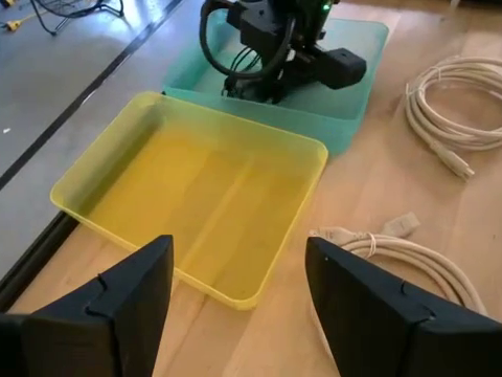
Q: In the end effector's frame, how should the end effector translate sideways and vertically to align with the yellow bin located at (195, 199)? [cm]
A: 2.6 centimeters left and 9.6 centimeters down
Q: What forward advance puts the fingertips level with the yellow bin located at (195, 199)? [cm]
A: 29.3 centimeters
